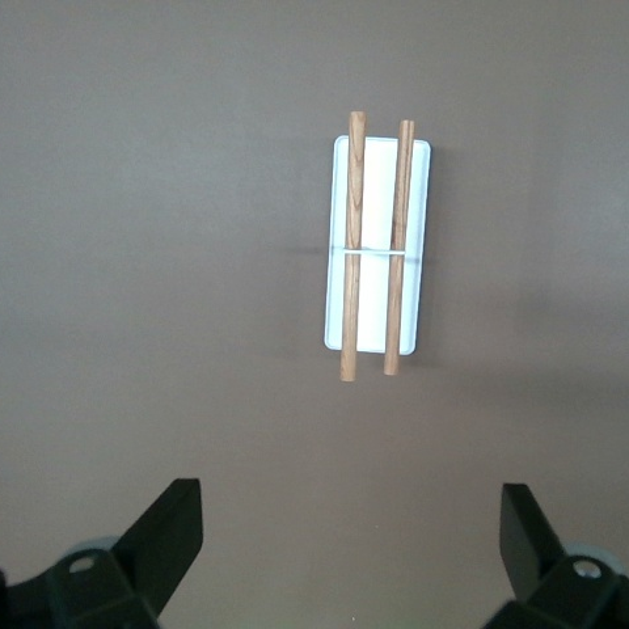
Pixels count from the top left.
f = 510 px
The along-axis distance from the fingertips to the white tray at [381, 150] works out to 15.2 in.
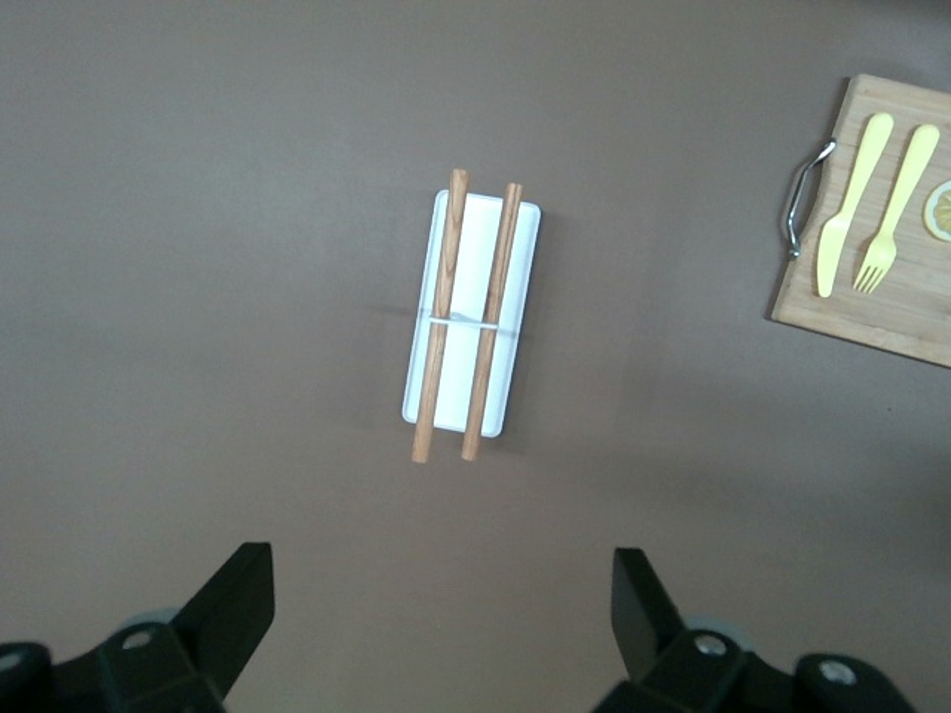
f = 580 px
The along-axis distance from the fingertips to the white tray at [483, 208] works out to 15.9 in.
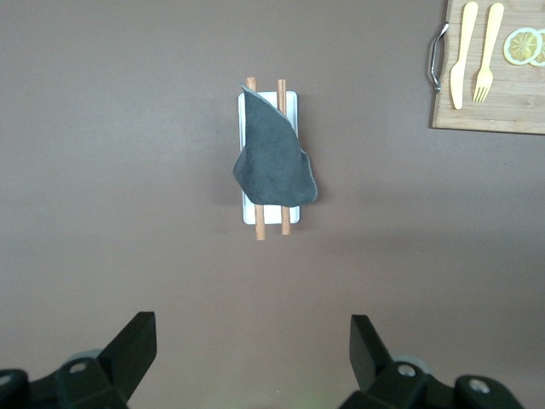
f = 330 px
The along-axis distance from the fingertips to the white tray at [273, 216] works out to 17.6 in.
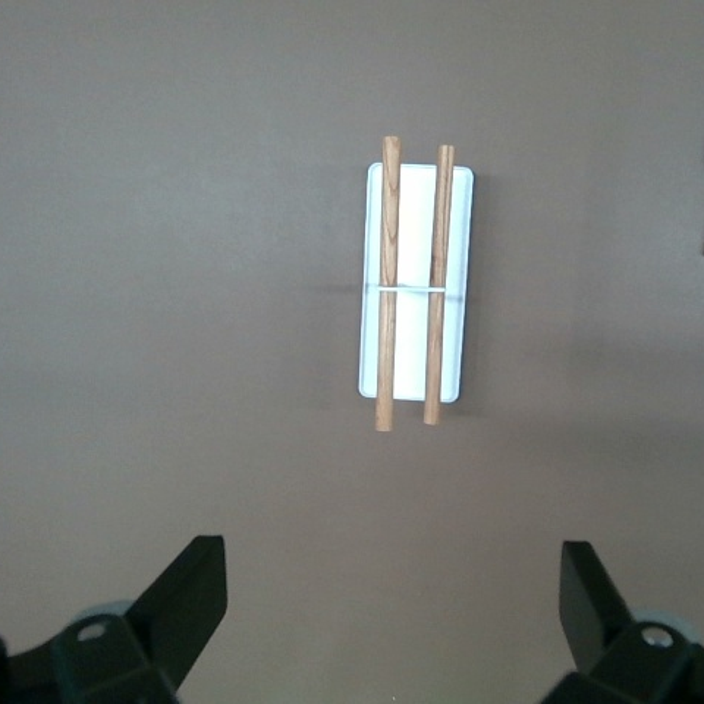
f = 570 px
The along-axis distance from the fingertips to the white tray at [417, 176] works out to 15.7 in.
